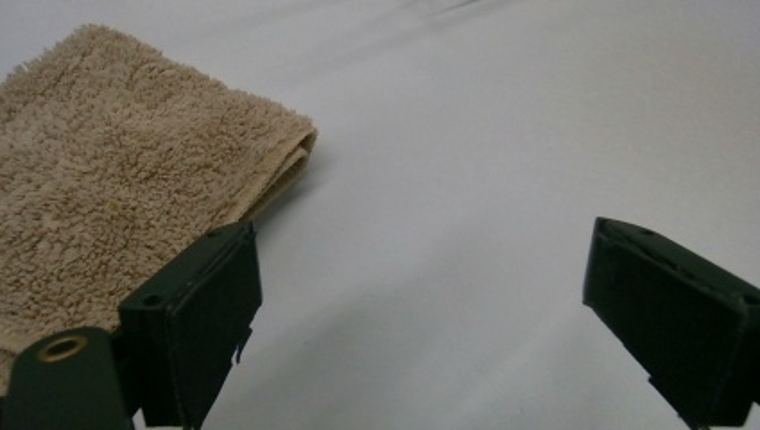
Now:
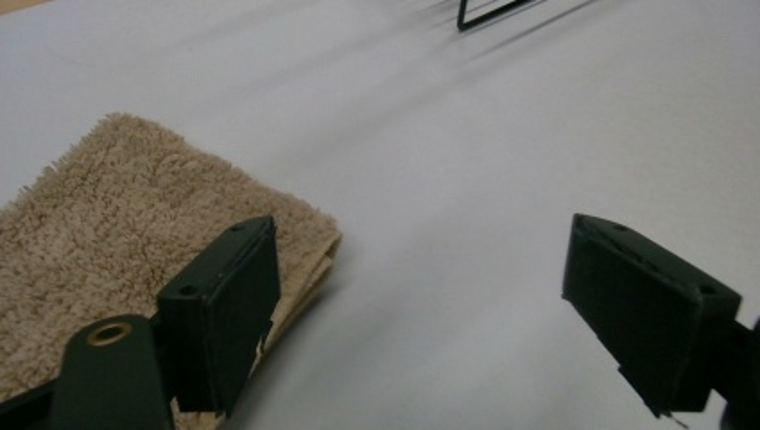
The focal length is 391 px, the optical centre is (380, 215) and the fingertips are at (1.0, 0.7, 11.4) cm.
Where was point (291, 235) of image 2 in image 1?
[267, 126]
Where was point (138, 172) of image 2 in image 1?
[115, 77]
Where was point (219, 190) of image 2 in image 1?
[197, 94]
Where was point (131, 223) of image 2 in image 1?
[106, 117]
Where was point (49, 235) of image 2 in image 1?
[18, 128]
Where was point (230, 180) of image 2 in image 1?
[208, 86]
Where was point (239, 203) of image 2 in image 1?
[216, 102]
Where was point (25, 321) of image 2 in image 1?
out of view
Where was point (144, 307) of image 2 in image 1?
[117, 187]
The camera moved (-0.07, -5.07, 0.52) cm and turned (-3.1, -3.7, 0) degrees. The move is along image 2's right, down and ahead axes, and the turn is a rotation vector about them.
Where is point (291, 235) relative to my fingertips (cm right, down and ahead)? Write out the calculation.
Match in image 1: (267, 126)
Lens distortion: small
Without the rotation = (267, 126) rotated by (3.1, 3.7, 0) degrees = (293, 105)
Disparity in y = 105 - 235 = -130 px
Pixels from centre = 105 - 215 = -110 px
Depth = (focal length × move down - pixels from centre × move ahead) / disparity = (391 × (-5.07) - (-110) × 0.52) / (-130) = (-1982.37 - (-57.2)) / (-130) = -1925.17 / (-130) = 14.8 cm
Right of the camera = (x - centre x) × depth / focal length = (291 - 380) × 14.8 / 391 = -3.4 cm
Down from the camera = (y - centre y) × depth / focal length = (235 - 215) × 14.8 / 391 = 0.8 cm
Offset = (right, down, depth) - fingertips = (-3.4, 0.8, 14.8) - (1.0, 0.7, 11.4) = (-4.4, 0.1, 3.4) cm
Between the fingers? no
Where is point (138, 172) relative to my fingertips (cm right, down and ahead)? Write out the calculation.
Match in image 1: (115, 77)
Lens distortion: small
Without the rotation = (115, 77) rotated by (3.1, 3.7, 0) degrees = (145, 59)
Disparity in y = 59 - 172 = -113 px
Pixels from centre = 59 - 215 = -156 px
Depth = (focal length × move down - pixels from centre × move ahead) / disparity = (391 × (-5.07) - (-156) × 0.52) / (-113) = (-1982.37 - (-81.12)) / (-113) = -1901.25 / (-113) = 16.8 cm
Right of the camera = (x - centre x) × depth / focal length = (138 - 380) × 16.8 / 391 = -10.4 cm
Down from the camera = (y - centre y) × depth / focal length = (172 - 215) × 16.8 / 391 = -1.8 cm
Offset = (right, down, depth) - fingertips = (-10.4, -1.8, 16.8) - (1.0, 0.7, 11.4) = (-11.4, -2.5, 5.4) cm
Between the fingers? no
